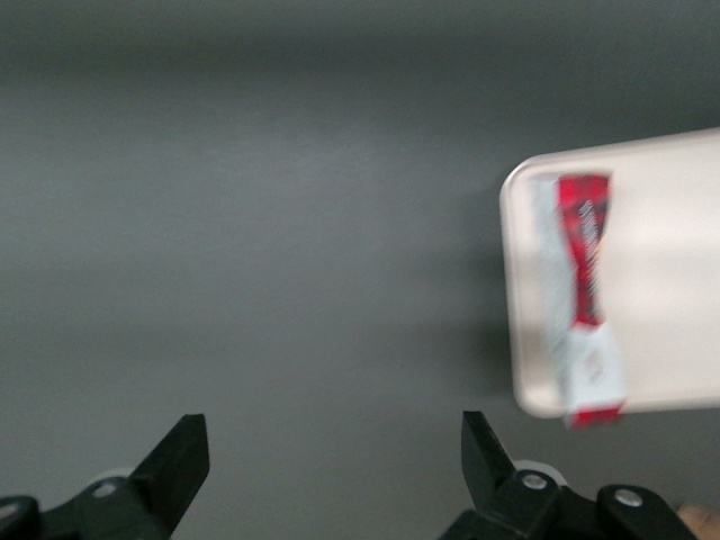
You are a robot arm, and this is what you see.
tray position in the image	<664, 271>
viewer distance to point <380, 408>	48 cm
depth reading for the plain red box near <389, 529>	no plain red box in this image
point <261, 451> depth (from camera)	50 cm
